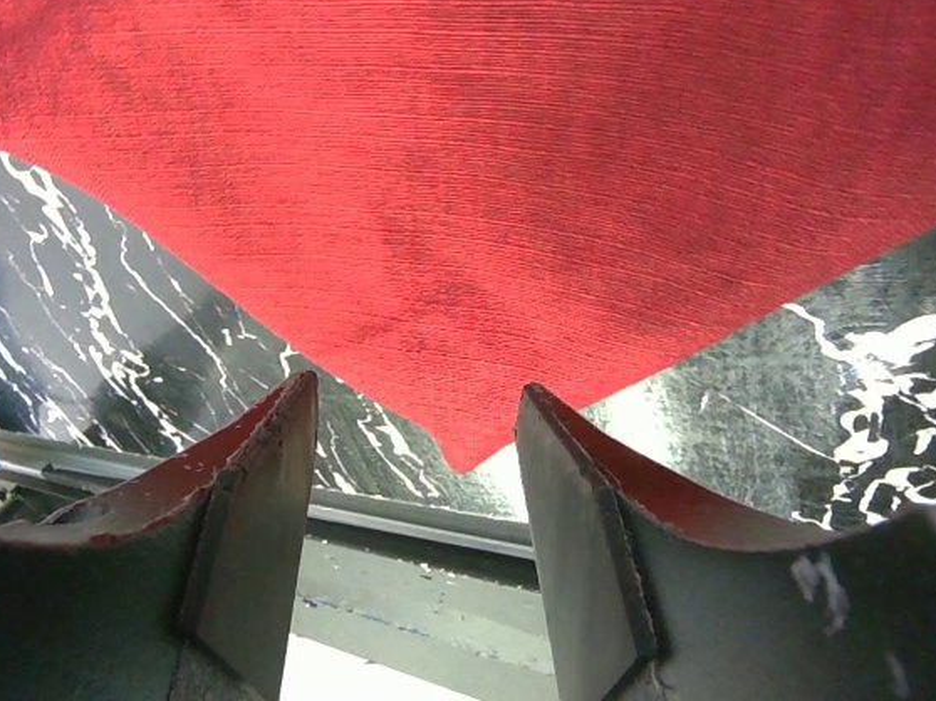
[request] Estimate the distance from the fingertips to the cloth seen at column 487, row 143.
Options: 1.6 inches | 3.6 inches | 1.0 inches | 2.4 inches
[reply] 2.4 inches
